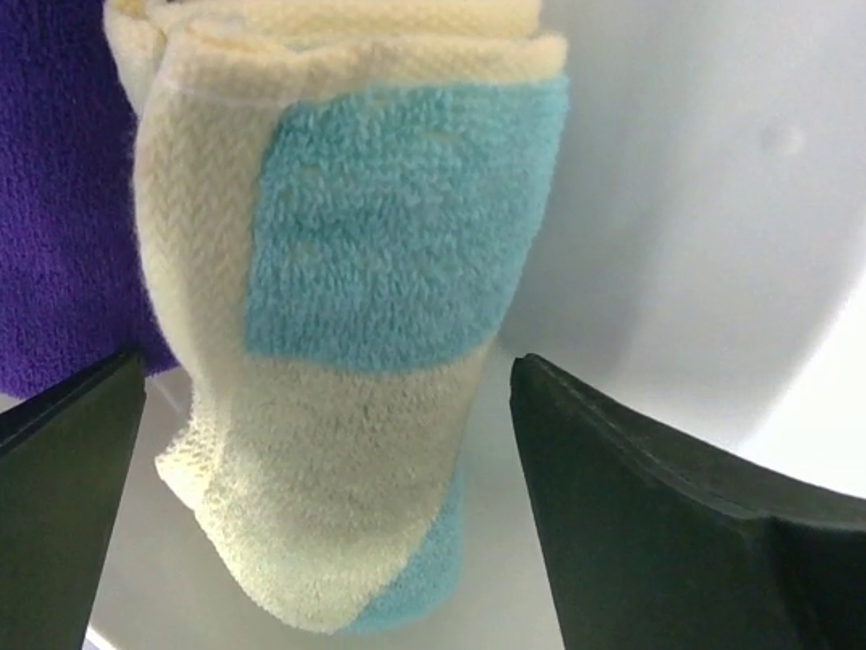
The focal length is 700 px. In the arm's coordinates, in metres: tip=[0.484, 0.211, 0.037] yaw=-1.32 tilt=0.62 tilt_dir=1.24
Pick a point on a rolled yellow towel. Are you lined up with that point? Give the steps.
Rolled yellow towel: at (345, 204)
Where the gripper would land if lowered straight down: (326, 365)
Gap right in the picture ≈ 0.021 m
Gap up in the picture ≈ 0.055 m
Picture right, in the arm's axes = (cos(yaw), sin(yaw)) = (cos(-1.32), sin(-1.32)) = (0.248, -0.969)
Picture up, in the arm's axes = (-sin(yaw), cos(yaw)) = (0.969, 0.248)
Move = gap right × picture right + gap up × picture up = 0.021 × (0.248, -0.969) + 0.055 × (0.969, 0.248) = (0.059, -0.007) m
New position = tip + move = (0.484, 0.211) + (0.059, -0.007) = (0.543, 0.204) m
Distance to move = √(0.059² + (-0.007)²) = 0.059 m
Lined up (within 0.02 m)? 0.059 ≥ 0.02, so no
